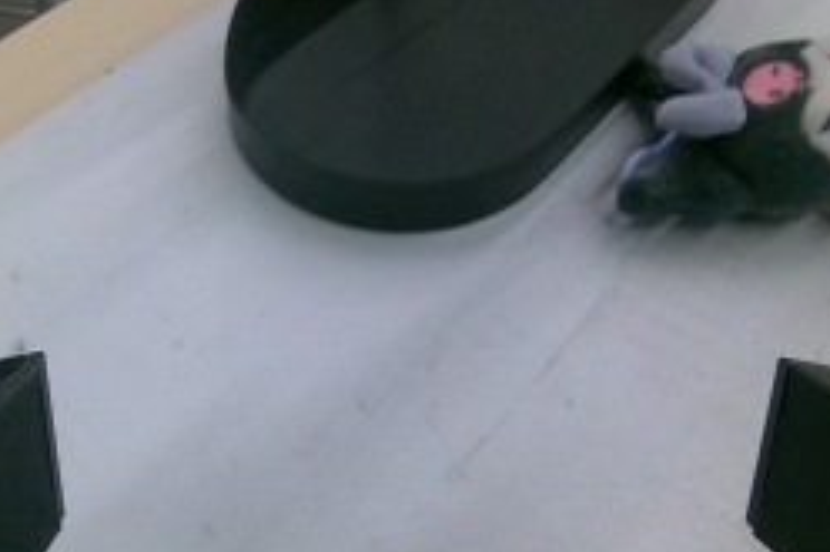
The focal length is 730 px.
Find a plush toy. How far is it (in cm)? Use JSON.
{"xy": [778, 112], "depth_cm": 25.1}
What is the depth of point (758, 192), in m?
0.26
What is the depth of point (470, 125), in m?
0.32
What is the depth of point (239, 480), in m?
0.24
